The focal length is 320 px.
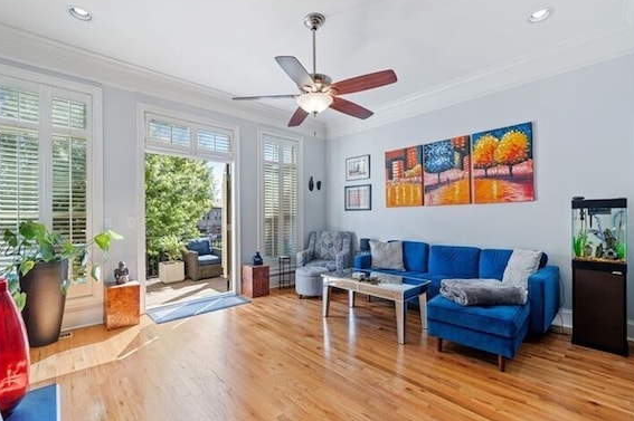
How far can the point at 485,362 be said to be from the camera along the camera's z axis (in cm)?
268

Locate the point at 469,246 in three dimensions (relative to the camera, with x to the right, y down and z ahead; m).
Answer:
(1.97, 0.47, 4.19)

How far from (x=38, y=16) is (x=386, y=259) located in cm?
459

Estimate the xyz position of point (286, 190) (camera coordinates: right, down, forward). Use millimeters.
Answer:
(-541, -353, 5595)

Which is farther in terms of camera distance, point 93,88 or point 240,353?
point 93,88

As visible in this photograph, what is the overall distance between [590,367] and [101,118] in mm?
5333

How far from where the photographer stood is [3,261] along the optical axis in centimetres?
299

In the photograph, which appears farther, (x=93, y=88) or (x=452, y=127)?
(x=452, y=127)

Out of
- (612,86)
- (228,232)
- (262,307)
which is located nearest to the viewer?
(612,86)

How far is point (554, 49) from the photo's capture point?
339 centimetres

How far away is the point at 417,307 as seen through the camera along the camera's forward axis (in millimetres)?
4196

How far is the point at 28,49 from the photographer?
312cm

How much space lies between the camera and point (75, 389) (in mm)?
2227

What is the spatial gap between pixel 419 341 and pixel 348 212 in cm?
294

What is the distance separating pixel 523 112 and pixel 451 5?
1.74 meters

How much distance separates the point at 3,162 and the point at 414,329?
4.49 metres

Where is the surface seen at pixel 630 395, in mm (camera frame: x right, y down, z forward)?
(2115, 1257, 2202)

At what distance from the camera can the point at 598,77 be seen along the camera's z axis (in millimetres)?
3270

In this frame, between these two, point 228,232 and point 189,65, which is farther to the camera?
point 228,232

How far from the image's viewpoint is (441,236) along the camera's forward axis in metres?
4.48

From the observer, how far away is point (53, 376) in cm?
239

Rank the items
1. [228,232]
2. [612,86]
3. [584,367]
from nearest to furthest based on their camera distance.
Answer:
[584,367] < [612,86] < [228,232]

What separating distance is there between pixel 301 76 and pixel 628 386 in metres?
3.31
